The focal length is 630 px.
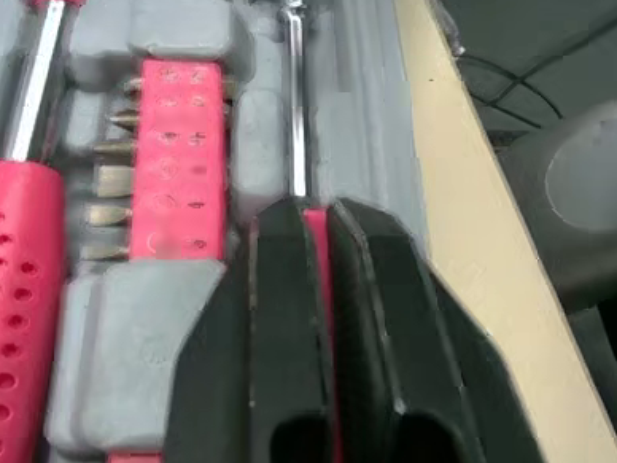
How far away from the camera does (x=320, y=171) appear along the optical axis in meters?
0.120

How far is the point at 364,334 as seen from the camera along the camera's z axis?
2.59 inches

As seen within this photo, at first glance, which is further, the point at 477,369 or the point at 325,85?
the point at 325,85

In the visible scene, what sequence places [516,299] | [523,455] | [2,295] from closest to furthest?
[523,455]
[2,295]
[516,299]

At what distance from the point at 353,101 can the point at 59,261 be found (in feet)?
0.216

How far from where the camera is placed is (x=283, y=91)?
0.437 ft

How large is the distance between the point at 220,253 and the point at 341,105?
44 mm

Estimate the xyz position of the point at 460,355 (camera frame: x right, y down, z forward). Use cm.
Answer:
(1.6, 1.3, 6.5)

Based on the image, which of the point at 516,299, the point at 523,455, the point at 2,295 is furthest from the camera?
the point at 516,299

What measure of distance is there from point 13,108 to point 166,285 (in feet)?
0.185

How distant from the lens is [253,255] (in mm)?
80

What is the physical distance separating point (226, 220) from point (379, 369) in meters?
0.062

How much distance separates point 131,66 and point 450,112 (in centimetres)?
7.8

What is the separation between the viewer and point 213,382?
6.3cm

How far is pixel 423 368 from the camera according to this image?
0.062 m

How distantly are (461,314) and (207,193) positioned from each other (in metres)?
0.056

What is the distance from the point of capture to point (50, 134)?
0.401 feet

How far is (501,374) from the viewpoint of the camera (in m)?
0.065

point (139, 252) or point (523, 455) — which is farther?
point (139, 252)

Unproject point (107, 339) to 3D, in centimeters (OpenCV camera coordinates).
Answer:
(-3.1, 1.6, 9.3)

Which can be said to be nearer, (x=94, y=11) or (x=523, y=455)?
(x=523, y=455)

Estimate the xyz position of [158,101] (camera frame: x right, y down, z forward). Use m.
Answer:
(-0.029, -0.026, 0.120)

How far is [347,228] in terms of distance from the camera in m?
0.084
